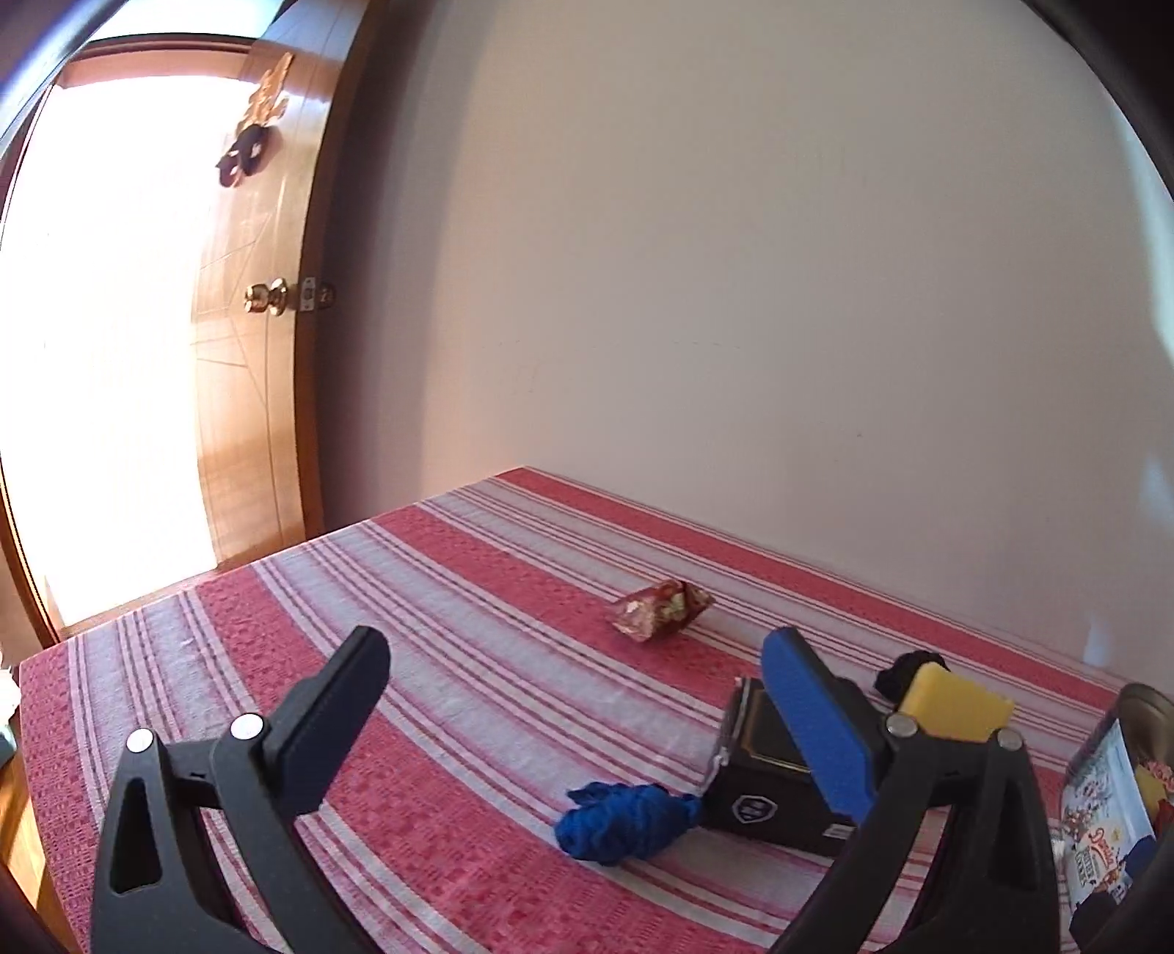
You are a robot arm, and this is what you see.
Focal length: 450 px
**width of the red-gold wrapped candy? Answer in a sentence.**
I'd estimate 3.3 cm.

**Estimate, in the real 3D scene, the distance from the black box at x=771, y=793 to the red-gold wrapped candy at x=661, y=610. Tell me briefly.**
Approximately 14.1 cm.

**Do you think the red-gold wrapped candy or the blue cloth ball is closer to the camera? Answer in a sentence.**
That would be the blue cloth ball.

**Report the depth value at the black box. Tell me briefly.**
Estimated at 13.4 cm.

